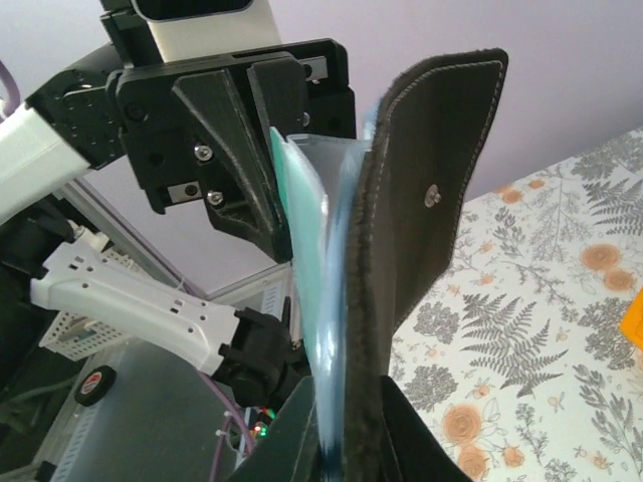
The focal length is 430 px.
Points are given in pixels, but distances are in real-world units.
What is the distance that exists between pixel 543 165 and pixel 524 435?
17.82 inches

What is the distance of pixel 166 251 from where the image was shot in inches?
31.70

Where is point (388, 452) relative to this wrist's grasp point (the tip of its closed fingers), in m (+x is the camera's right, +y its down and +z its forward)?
(0.003, -0.004, -0.033)

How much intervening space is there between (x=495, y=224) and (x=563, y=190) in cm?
10.2

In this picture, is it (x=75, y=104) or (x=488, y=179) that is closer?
(x=75, y=104)

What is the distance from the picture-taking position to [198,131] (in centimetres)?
15.6

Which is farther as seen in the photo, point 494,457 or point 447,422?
point 447,422

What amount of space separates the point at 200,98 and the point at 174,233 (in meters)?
0.66

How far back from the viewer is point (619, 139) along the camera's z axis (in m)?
0.60

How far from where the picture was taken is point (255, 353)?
1.517 ft

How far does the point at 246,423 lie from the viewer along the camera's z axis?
1.838 ft

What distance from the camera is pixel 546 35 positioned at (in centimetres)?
56.3

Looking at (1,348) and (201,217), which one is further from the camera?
(1,348)

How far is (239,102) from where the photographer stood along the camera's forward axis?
154 millimetres

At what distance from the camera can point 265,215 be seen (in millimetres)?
132

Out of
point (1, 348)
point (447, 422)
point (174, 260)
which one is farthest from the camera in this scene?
point (1, 348)

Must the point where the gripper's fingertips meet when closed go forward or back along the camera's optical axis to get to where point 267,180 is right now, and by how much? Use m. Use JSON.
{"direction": "forward", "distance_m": 0.042}

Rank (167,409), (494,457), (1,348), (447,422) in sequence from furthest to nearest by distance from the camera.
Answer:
(1,348)
(167,409)
(447,422)
(494,457)

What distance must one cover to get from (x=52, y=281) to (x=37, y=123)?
0.18 meters

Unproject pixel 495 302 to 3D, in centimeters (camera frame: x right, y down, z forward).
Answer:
(21.2, 7.5, 51.2)

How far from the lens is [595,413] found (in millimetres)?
371

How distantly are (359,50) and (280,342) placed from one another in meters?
0.40

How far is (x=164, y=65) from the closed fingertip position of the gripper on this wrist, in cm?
14.8

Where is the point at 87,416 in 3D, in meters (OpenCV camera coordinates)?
(-0.416, 0.313, 0.784)

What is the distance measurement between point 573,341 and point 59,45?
2.388 feet

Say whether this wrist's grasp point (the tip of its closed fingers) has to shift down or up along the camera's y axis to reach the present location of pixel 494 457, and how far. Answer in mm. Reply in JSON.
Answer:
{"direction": "down", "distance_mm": 167}

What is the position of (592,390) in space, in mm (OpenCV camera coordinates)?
(253, 139, 385)
